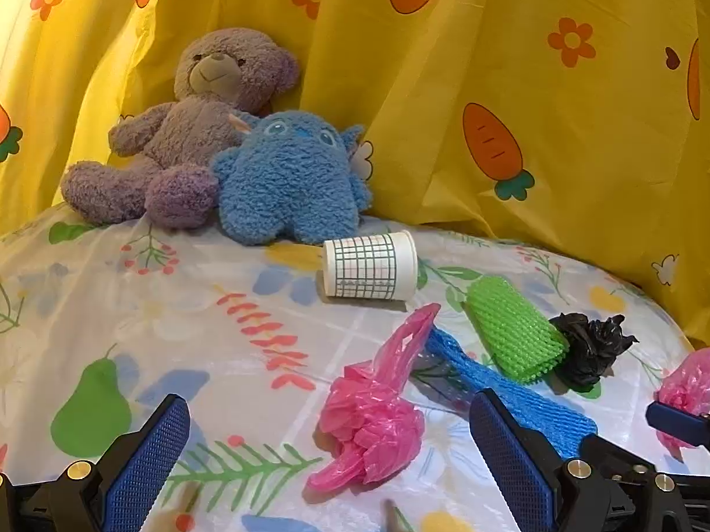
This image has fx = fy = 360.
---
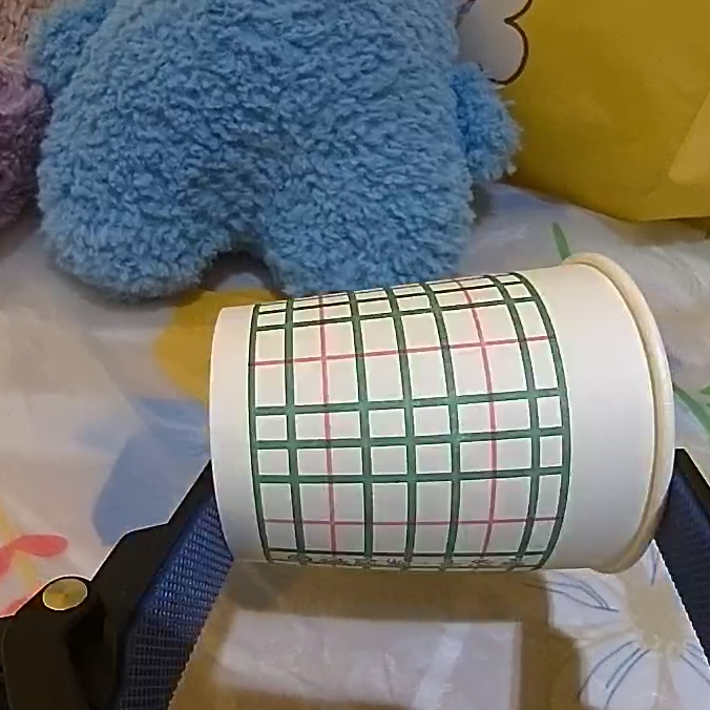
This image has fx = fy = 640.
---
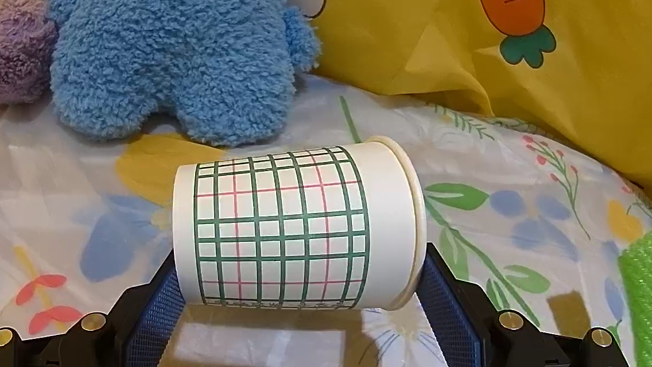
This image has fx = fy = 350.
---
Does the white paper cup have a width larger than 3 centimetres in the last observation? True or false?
True.
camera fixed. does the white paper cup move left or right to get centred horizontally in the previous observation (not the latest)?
Left.
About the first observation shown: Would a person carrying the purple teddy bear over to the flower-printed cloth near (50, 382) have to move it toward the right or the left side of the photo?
Left.
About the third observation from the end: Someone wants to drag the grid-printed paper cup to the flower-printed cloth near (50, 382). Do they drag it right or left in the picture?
Left.
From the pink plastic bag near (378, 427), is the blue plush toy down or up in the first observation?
Up.
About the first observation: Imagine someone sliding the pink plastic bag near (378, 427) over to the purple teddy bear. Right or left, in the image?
Left.
